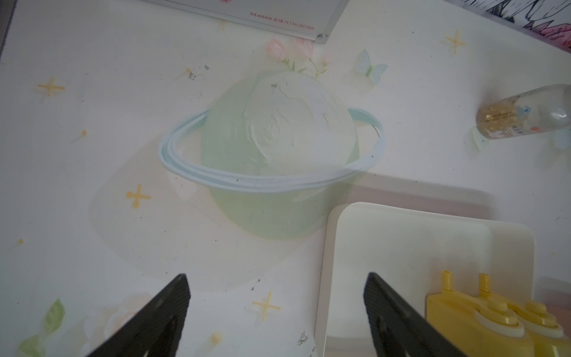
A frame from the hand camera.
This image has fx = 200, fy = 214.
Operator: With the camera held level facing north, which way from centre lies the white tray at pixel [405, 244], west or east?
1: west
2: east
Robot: 2
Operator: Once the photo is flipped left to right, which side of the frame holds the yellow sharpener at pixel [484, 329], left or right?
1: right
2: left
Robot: 2
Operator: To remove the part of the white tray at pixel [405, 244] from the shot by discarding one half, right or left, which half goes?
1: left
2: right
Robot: 2
